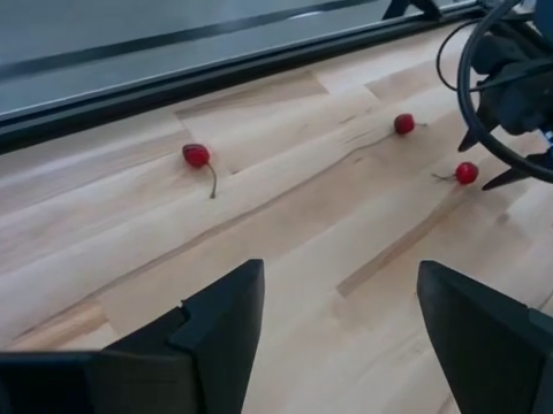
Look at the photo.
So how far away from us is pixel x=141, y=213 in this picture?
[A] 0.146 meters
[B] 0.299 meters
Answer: [B]
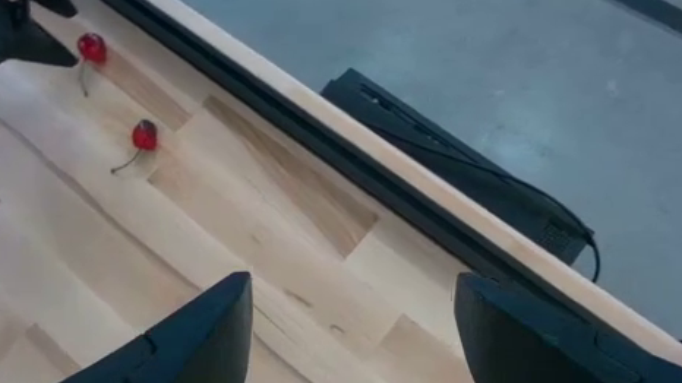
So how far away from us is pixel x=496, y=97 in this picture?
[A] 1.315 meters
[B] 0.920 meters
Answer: [A]
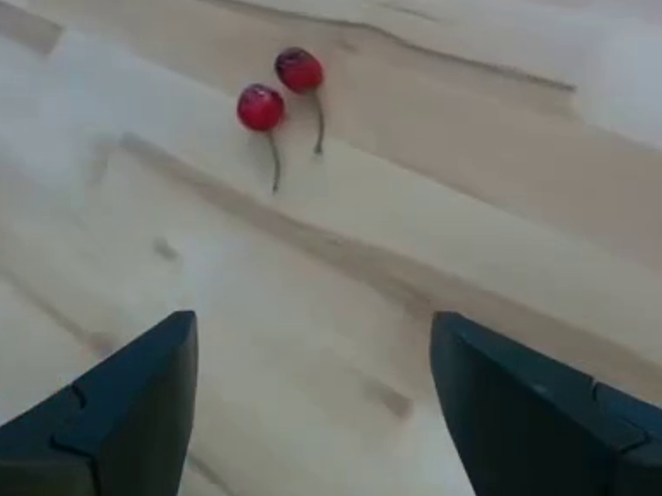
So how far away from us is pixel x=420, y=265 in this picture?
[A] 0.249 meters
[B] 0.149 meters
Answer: [A]
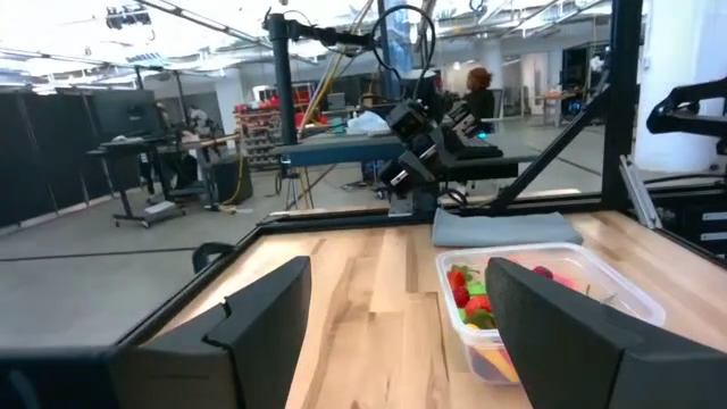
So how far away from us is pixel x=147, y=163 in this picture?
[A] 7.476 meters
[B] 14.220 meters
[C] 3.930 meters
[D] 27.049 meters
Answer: [C]
